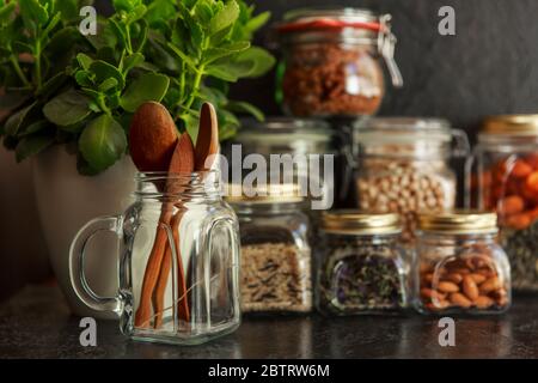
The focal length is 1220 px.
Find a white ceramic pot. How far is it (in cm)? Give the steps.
Pixel: (75, 212)
Edge pixels: (63, 146), (96, 317)
Size in pixels = √((96 - 63)² + (317 - 146)²) = 174 px
Physical size ≈ 15.0 cm
Distance = focal length × physical size / size in pixels = 1220 × 15.0 / 174 = 105.2 cm
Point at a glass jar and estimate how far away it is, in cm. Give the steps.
Pixel: (170, 261)
Edge pixels: (163, 341), (178, 174)
Size in pixels = √((178 - 163)² + (341 - 174)²) = 168 px
Physical size ≈ 13.4 cm
Distance = focal length × physical size / size in pixels = 1220 × 13.4 / 168 = 97.3 cm
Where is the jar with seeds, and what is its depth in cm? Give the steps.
Pixel: (274, 249)
Edge pixels: (267, 186), (281, 311)
Size in pixels = √((281 - 267)² + (311 - 186)²) = 126 px
Physical size ≈ 11.0 cm
Distance = focal length × physical size / size in pixels = 1220 × 11.0 / 126 = 106.5 cm
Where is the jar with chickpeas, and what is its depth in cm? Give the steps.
Pixel: (407, 168)
Edge pixels: (389, 212), (427, 119)
Size in pixels = √((427 - 389)² + (212 - 119)²) = 100 px
Physical size ≈ 9.6 cm
Distance = focal length × physical size / size in pixels = 1220 × 9.6 / 100 = 117.1 cm
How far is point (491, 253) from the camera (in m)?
1.064
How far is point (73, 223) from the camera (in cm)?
105.5
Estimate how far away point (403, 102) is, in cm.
125.6
